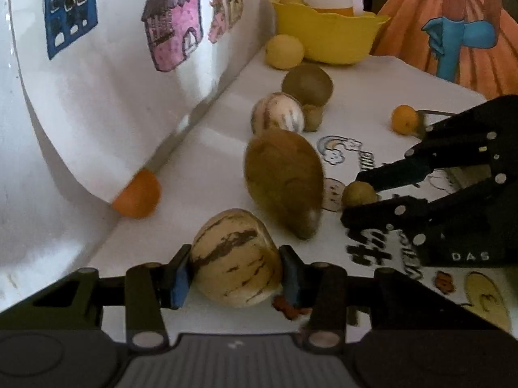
- front-most of the striped fruit at pixel (234, 254), the small orange at pixel (137, 201): the striped fruit
- the striped fruit at pixel (234, 254) grip opening: 4.1 centimeters
- real distance the yellow bowl at pixel (331, 39) to the striped fruit at pixel (234, 254): 41.7 centimeters
